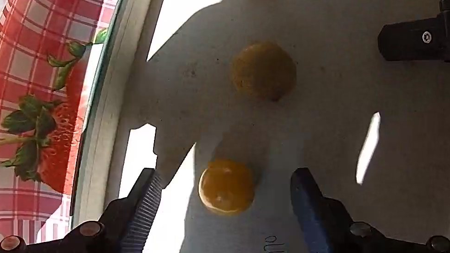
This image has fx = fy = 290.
If you measured from the camera, would the white tray or the yellow cherry tomato be closer?
It looks like the yellow cherry tomato is nearer.

